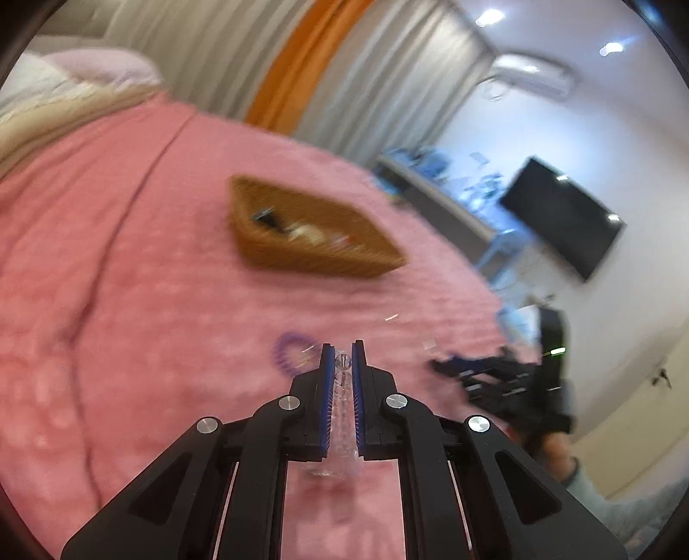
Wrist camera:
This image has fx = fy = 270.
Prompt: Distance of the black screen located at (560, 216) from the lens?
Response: The z-distance from the camera to the black screen located at (560, 216) is 1385 millimeters.

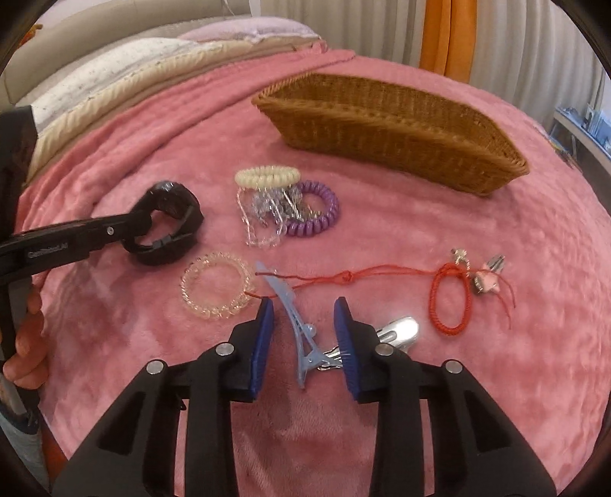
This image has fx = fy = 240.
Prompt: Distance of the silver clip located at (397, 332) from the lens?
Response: The z-distance from the camera to the silver clip located at (397, 332) is 108 millimeters.

